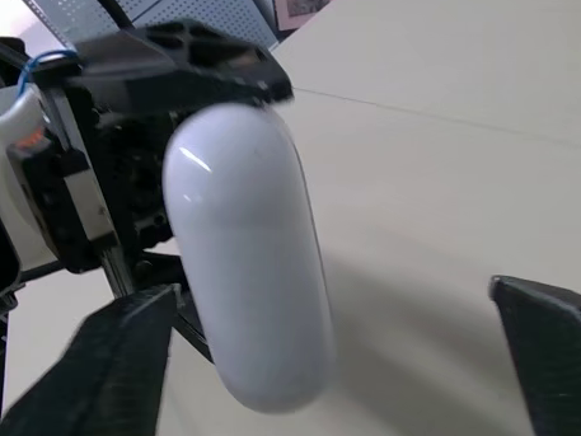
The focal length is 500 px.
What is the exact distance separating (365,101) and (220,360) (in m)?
0.40

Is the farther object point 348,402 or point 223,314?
point 348,402

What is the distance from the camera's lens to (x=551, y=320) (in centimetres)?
7.9

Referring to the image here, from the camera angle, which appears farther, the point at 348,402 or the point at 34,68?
the point at 348,402

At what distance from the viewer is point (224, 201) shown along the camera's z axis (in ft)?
0.27

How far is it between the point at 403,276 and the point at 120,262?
16.3 cm

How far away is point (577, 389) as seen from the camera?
0.07 meters

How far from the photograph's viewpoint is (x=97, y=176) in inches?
6.17

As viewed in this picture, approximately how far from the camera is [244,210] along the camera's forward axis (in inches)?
3.25

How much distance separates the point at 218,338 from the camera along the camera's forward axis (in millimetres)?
90

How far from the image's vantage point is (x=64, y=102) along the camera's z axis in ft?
0.48

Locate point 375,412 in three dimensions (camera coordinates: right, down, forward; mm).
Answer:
(39, 89, 222)

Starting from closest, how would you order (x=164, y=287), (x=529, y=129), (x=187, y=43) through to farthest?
(x=164, y=287) → (x=187, y=43) → (x=529, y=129)

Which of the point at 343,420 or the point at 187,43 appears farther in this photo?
the point at 343,420

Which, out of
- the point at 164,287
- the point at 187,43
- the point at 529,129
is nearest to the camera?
the point at 164,287

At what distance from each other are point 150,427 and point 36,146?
0.347 feet

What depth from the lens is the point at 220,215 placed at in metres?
0.08

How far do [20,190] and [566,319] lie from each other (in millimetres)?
155

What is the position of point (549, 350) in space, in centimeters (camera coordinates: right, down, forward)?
(4.3, 2.2, 8.0)

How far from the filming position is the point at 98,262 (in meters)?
0.17

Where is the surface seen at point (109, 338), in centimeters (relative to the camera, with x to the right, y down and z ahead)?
(-2.6, 1.8, 7.1)

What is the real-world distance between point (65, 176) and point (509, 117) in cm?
28.1

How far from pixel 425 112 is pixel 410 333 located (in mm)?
206
